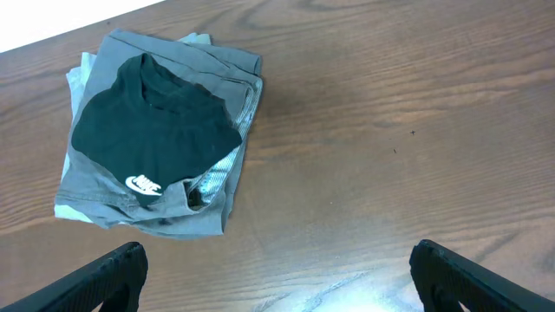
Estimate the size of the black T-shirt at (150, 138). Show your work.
True span ≈ 15.0 cm
Endpoints: (117, 178), (196, 85)
Span in the image = √((196 - 117)² + (178 - 85)²) = 122 px
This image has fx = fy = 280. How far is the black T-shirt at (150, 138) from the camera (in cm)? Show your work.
Distance = focal length · true span / span in the image = 280 · 15.0 / 122 = 34.4 cm
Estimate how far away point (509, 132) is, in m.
0.385
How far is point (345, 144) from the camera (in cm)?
41.2
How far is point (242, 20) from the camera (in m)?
0.487
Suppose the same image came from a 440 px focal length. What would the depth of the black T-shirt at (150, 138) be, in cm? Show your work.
Distance = focal length · true span / span in the image = 440 · 15.0 / 122 = 54.1 cm
